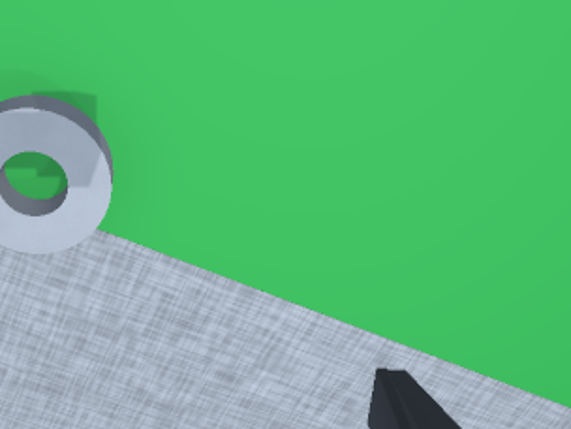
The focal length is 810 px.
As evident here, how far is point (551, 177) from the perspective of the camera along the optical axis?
41.7 cm

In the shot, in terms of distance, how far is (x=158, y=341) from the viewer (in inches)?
16.78

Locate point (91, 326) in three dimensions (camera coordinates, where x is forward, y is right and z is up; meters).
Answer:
(0.416, -0.102, -0.059)

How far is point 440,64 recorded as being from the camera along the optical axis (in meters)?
0.384

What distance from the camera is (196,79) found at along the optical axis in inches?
14.52

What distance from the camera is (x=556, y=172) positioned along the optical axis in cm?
41.6

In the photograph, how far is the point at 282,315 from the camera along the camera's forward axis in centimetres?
43.0

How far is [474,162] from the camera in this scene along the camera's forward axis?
1.337 ft

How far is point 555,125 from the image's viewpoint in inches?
15.94

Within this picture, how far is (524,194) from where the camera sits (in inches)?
16.50
